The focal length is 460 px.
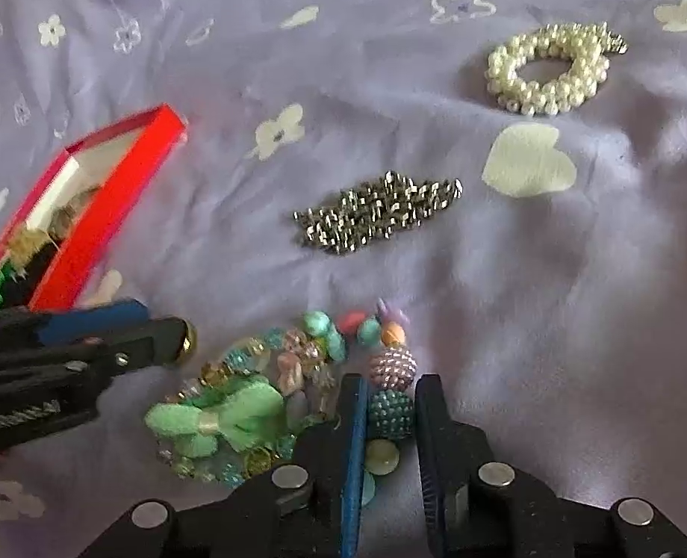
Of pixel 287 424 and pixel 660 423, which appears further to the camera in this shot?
pixel 287 424

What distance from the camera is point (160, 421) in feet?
0.440

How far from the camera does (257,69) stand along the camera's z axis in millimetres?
316

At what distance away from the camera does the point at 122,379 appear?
0.195 meters

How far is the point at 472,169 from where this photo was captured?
0.561 ft

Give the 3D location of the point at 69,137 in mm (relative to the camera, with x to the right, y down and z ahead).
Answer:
(-344, -170, 478)

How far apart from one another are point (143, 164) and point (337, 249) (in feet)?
0.689

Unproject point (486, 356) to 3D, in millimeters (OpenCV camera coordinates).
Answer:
(40, 22, 125)

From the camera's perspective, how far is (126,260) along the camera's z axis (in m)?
0.262

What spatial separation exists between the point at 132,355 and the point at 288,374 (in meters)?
0.071

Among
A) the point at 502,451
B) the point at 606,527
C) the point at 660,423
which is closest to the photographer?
the point at 606,527

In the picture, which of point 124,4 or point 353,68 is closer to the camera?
point 353,68

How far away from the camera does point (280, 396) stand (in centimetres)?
13.4

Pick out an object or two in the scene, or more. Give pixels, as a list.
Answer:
- silver chain (377, 213)
- beaded bracelet (302, 392)

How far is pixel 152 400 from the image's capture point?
17.6 cm

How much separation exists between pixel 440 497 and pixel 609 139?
0.488 ft

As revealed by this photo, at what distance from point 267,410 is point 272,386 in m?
0.016

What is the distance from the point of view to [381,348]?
5.48 inches
